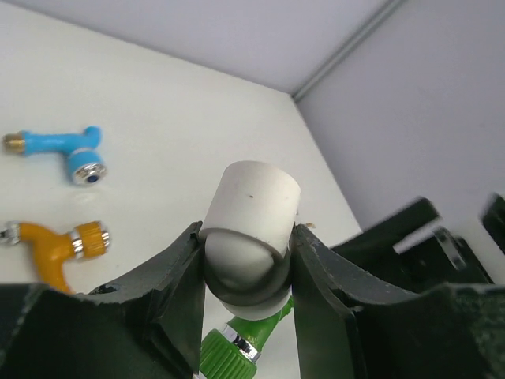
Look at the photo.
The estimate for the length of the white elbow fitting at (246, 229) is 6.8cm.
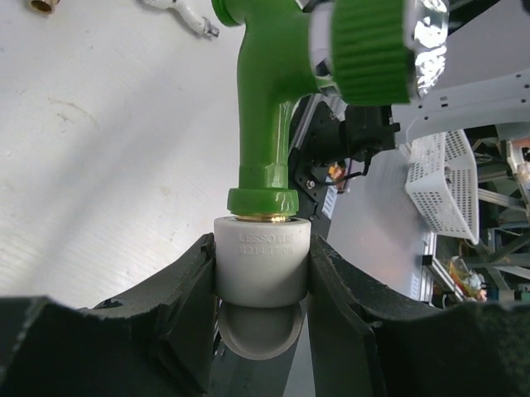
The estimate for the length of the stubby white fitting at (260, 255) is 5.0cm.
